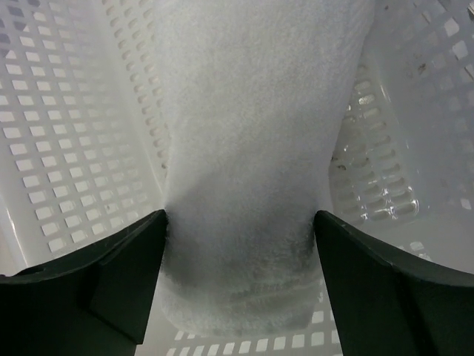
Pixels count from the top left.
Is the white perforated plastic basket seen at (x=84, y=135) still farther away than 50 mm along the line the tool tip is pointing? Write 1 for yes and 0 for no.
1

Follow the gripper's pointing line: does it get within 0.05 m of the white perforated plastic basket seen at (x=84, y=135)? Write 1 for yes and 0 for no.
0

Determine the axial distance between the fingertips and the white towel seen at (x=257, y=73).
0.037 m.

